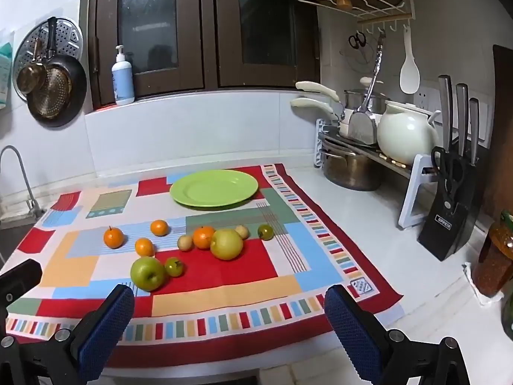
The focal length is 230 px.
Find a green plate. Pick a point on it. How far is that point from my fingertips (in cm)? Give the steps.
Where the fingertips would meet: pixel (231, 280), depth ≈ 12.9 cm
Green plate: pixel (212, 188), depth ≈ 59.8 cm
Ahead = object depth - fingertip depth = 59.8 - 12.9 = 46.9 cm
Right of the fingertips ≈ -4.6 cm
Down from the fingertips ≈ -11.1 cm
Total distance = √(ahead² + right² + down²) = √(46.9² + (-4.6)² + (-11.1)²) = 48.4 cm
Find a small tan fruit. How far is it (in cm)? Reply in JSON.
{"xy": [185, 240], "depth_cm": 37.6}
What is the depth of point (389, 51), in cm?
38.7
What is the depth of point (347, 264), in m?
0.335
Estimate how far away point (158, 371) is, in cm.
20.3
